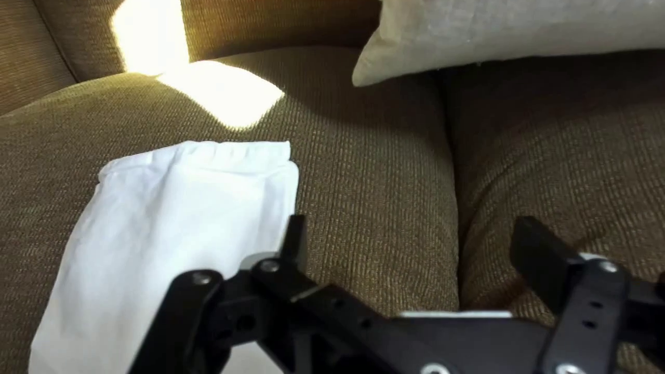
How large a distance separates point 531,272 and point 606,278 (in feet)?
0.117

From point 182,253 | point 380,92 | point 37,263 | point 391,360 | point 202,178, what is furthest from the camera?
point 380,92

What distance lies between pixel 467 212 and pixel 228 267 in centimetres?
21.4

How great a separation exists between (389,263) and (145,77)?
37.1 cm

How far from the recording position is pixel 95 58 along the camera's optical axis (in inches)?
21.27

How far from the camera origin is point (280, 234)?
0.266m

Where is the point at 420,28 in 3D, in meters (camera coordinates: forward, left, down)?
(0.227, -0.051, -0.095)

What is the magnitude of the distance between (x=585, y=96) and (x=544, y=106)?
31 mm

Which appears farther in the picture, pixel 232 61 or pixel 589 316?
pixel 232 61

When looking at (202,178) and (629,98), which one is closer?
(202,178)

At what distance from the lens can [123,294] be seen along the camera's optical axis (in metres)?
0.243

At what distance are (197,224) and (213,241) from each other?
1.6 centimetres

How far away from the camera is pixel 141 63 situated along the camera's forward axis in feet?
1.738

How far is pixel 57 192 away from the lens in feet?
1.095

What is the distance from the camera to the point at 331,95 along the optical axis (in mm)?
366

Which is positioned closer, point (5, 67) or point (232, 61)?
point (232, 61)

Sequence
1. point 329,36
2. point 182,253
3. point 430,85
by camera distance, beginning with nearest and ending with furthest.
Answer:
point 182,253 → point 430,85 → point 329,36

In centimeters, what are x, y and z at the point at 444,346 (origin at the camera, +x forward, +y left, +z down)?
(8.5, -2.4, 3.5)

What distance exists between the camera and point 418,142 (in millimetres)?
353

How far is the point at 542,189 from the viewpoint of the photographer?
0.996ft

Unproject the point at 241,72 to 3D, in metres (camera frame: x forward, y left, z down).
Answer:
(0.412, 0.102, -0.126)

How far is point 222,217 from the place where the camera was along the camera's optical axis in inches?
10.46

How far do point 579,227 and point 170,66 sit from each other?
20.12 inches
